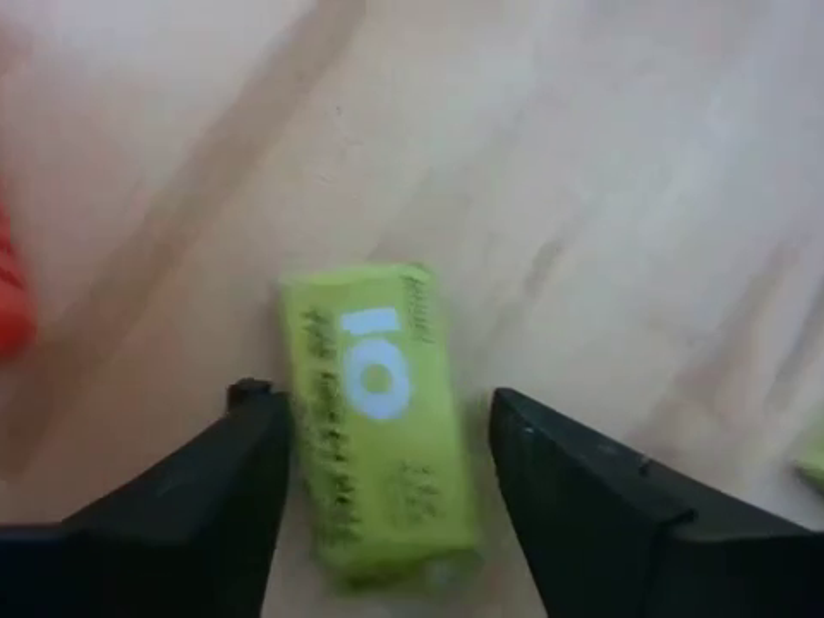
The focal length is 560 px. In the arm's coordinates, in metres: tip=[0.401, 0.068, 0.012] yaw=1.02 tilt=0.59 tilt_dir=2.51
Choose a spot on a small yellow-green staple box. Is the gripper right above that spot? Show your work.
Small yellow-green staple box: at (376, 412)
Where the gripper would land: (392, 411)
Offset right in the picture ≈ -0.004 m
Offset up in the picture ≈ 0.000 m
Picture right, in the arm's axes = (cos(yaw), sin(yaw)) = (cos(1.02), sin(1.02)) = (0.523, 0.852)
Picture up, in the arm's axes = (-sin(yaw), cos(yaw)) = (-0.852, 0.523)
Move = offset right × picture right + offset up × picture up = -0.004 × (0.523, 0.852) + 0.000 × (-0.852, 0.523) = (-0.002, -0.003) m
Goal = tip + move = (0.401, 0.068) + (-0.002, -0.003) = (0.399, 0.065) m
Length of the move = √((-0.002)² + (-0.003)²) = 0.004 m
Lined up (within 0.02 m)? 0.004 < 0.02, so yes
